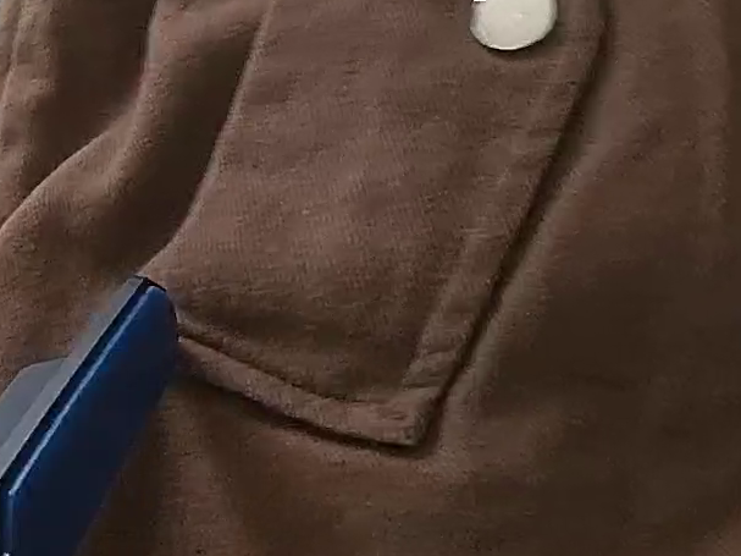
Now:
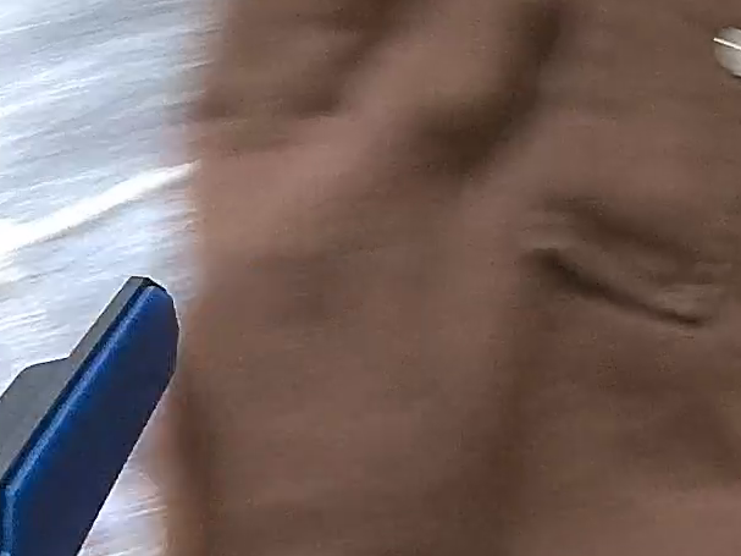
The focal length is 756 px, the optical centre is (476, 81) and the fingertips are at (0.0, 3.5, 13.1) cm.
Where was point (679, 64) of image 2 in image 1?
[393, 61]
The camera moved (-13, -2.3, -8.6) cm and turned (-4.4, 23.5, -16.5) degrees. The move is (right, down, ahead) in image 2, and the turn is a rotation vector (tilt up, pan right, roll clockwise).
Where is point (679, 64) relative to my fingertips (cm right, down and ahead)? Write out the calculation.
Same point in image 1: (393, 61)
Lens distortion: small
With the camera's turn undone = (393, 61) rotated by (4.4, -23.5, 16.5) degrees = (67, -80)
Parallax in x = 67 − 679 = -612 px
Pixels from centre = 67 − 476 = -409 px
Depth = (focal length × move right − pixels from centre × move ahead) ÷ parallax = (756 × (-13) − (-409) × (-8.6)) ÷ (-612) = (-9828 − 3517.4) ÷ (-612) = -13345.4 ÷ (-612) = 21.8 cm
Right of the camera = (x − centre x) × depth ÷ focal length = (679 − 476) × 21.8 ÷ 756 = 5.9 cm
Down from the camera = (y − centre y) × depth ÷ focal length = (64 − 81) × 21.8 ÷ 756 = -0.5 cm
From the fingertips = (right, down, depth) − fingertips = (5.9, -0.5, 21.8) − (0.0, 3.5, 13.1) = (5.9, -4.0, 8.7) cm
Between the fingers? no
